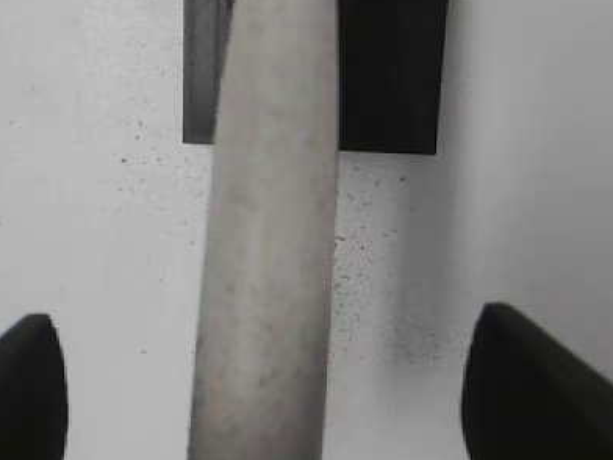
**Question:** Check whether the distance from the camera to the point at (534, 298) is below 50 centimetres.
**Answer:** Yes

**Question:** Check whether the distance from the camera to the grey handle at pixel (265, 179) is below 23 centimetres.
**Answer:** Yes

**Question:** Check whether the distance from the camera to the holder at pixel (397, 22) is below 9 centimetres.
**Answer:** No

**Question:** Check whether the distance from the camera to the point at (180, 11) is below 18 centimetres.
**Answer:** No

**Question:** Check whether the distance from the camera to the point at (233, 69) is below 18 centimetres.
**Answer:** Yes

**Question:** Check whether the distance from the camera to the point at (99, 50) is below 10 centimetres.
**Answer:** No

